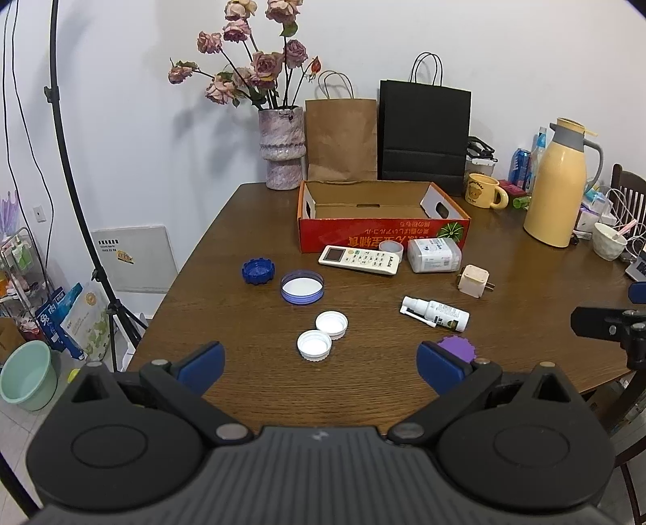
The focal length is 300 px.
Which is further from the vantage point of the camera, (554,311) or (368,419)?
(554,311)

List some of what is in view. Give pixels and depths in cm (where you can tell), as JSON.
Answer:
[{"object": "cream plug adapter", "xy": [473, 280], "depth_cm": 43.2}, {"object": "spray bottle", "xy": [436, 314], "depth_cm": 38.5}, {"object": "light stand", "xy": [76, 201], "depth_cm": 61.8}, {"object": "brown bag", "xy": [341, 139], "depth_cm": 80.5}, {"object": "black bag", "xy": [424, 135], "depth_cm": 74.4}, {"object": "purple cap", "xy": [458, 348]}]

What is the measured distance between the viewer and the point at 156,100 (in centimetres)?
77.5

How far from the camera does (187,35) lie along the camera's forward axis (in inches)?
25.84

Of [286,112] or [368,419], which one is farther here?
[286,112]

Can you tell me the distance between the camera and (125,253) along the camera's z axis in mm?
1097

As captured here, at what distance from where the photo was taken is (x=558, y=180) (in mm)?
511

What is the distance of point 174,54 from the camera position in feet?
2.265

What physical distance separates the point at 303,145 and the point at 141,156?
23.55 inches

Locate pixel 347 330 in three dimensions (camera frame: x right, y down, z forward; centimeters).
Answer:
(3.4, 8.2, 39.5)

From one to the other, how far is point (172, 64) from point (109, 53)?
0.965ft

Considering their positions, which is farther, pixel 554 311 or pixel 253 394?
pixel 554 311

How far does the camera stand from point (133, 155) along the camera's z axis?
0.879 meters

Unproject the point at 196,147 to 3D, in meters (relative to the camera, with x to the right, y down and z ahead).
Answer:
(-0.413, -0.404, 0.878)

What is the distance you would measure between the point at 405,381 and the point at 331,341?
0.101 m

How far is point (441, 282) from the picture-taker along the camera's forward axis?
1.568 ft

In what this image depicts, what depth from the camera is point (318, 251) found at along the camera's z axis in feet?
1.824

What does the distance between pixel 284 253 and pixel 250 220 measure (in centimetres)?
17.9
